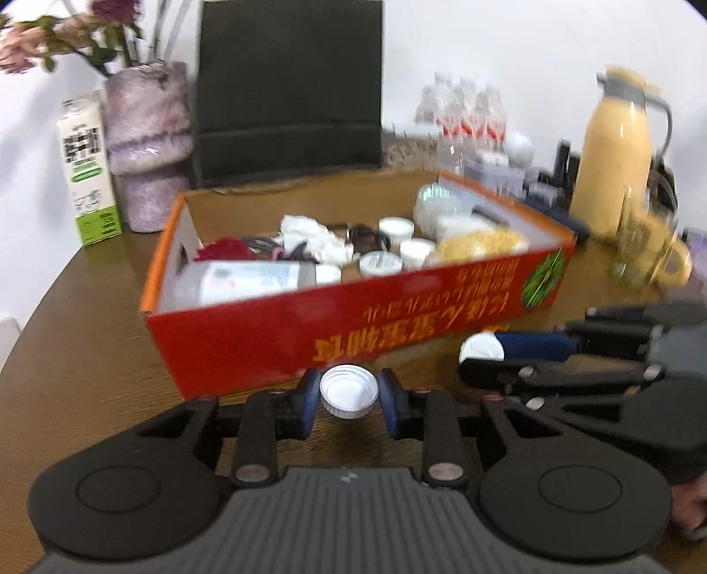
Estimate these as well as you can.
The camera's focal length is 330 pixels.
the milk carton at (85, 168) ↔ point (188, 241) distance	26.0 centimeters
point (395, 242) range from camera	36.3 centimeters
farthest of point (293, 304) and the purple vase at (148, 146)	the purple vase at (148, 146)
closer one (the milk carton at (85, 168), the white bottle cap at (348, 390))	the white bottle cap
real distance the red cardboard box at (274, 335) to the white bottle cap at (348, 390)	5.3 centimeters
the red cardboard box at (274, 335) depth (from camera)	17.1 centimeters
less depth (point (104, 398) vs point (256, 178))	point (104, 398)
point (188, 241) depth	28.9 centimeters
